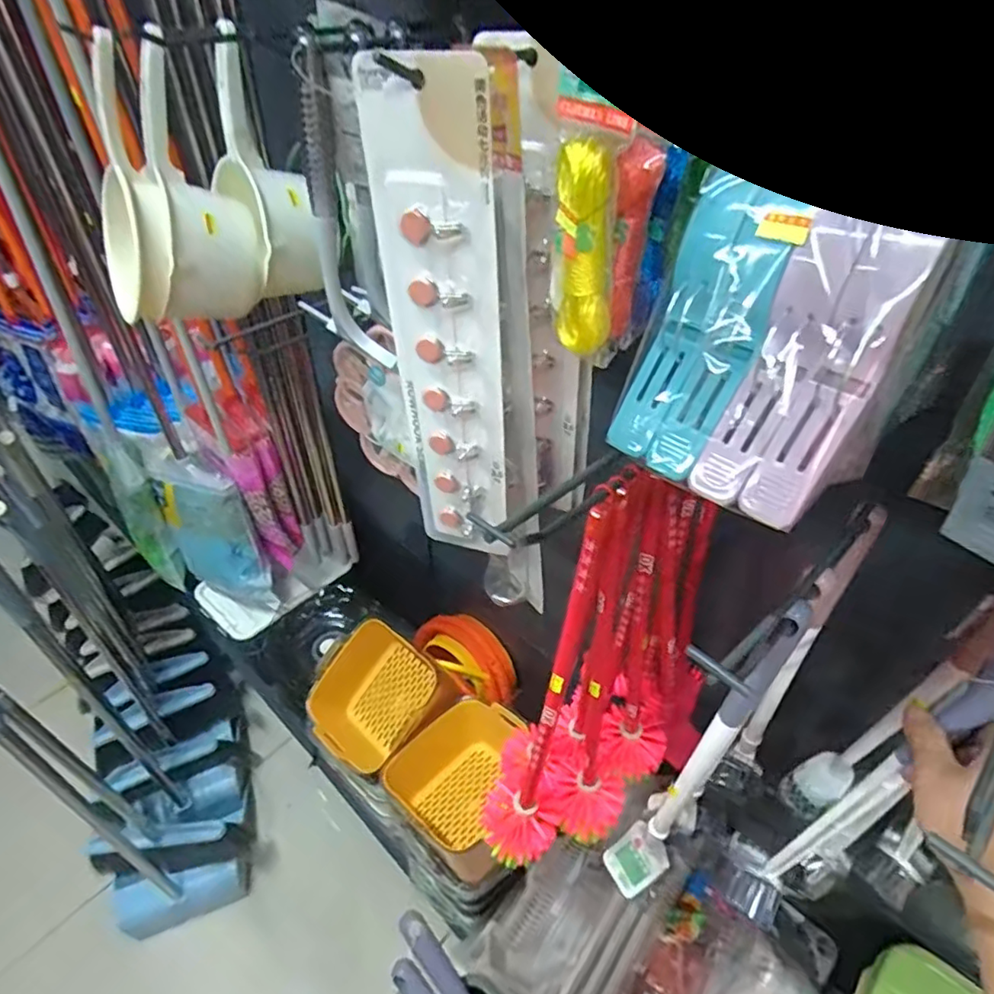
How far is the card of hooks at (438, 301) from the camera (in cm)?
45.3
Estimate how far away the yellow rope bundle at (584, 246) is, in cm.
32.0
